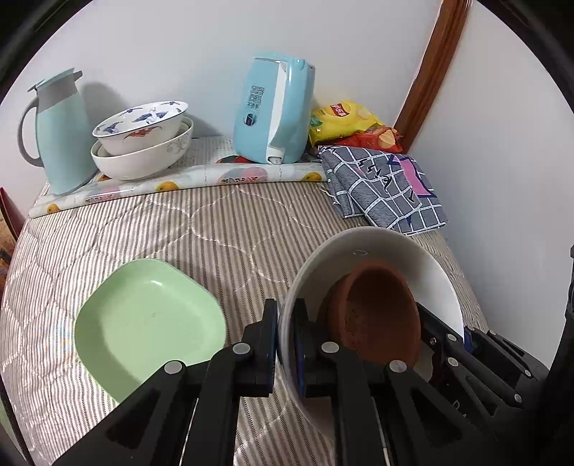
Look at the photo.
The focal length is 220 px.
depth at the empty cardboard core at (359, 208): not in the image
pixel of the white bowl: (387, 251)
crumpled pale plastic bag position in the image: no crumpled pale plastic bag visible
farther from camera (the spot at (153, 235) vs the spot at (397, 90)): the spot at (397, 90)
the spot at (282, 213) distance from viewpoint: 33.5 centimeters
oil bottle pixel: not in this picture
